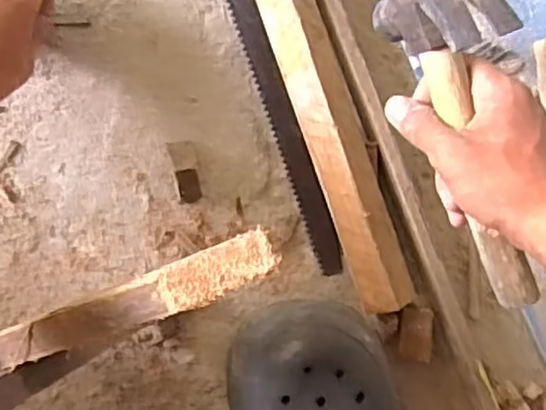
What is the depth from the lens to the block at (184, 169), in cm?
48.3
